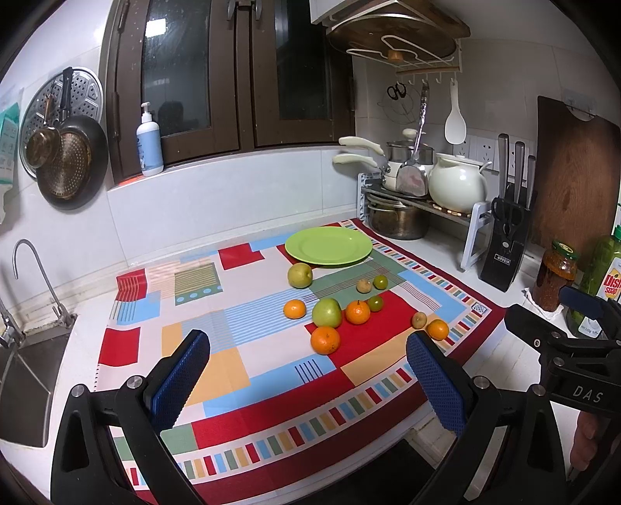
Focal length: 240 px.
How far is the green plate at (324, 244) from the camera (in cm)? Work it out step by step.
Real size ≈ 22.0 cm
Edges: (285, 245), (372, 245)
Size in pixels = 372 - 285 = 87 px
Distance = focal length * real size / size in pixels = 240 * 22.0 / 87 = 60.7 cm
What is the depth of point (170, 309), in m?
0.42
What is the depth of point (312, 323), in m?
0.38
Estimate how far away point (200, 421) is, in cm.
22.3
